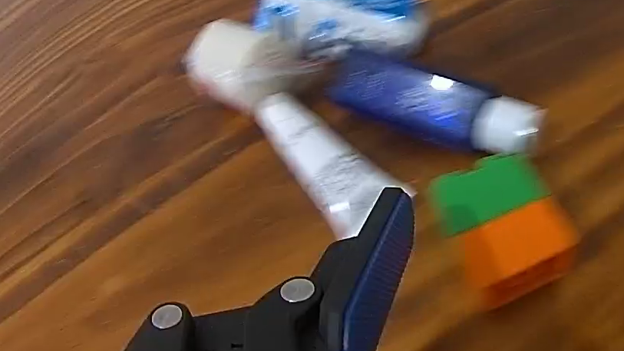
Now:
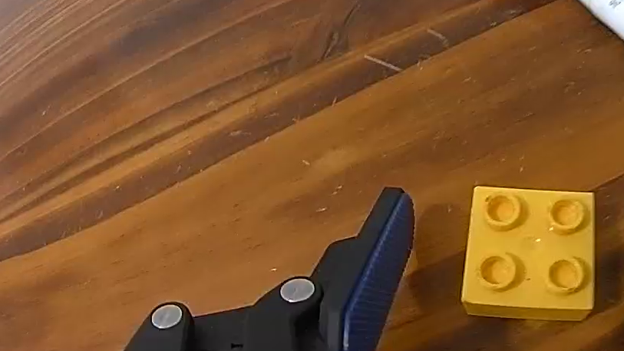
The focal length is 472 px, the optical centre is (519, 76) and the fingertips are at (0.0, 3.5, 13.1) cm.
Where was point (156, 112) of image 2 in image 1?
[15, 245]
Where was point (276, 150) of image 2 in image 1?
[81, 276]
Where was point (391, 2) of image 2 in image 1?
[151, 148]
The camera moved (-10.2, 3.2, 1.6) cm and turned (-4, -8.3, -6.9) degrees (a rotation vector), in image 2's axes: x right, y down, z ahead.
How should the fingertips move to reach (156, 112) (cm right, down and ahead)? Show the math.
In image 1: (15, 245)
Lens distortion: too large to triangulate
Depth ≈ 15.0 cm
Right of the camera ≈ -14.8 cm
Down from the camera ≈ 1.5 cm
From the fingertips = (right, down, depth) - fingertips = (-14.8, 1.5, 15.0) - (0.0, 3.5, 13.1) = (-14.8, -2.0, 1.9) cm
Is that point where the fingertips would close? no
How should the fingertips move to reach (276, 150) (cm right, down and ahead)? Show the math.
In image 1: (81, 276)
Lens distortion: too large to triangulate
Depth ≈ 14.4 cm
Right of the camera ≈ -8.3 cm
Down from the camera ≈ 2.5 cm
From the fingertips = (right, down, depth) - fingertips = (-8.3, 2.5, 14.4) - (0.0, 3.5, 13.1) = (-8.3, -1.0, 1.3) cm
Is that point where the fingertips would close? no
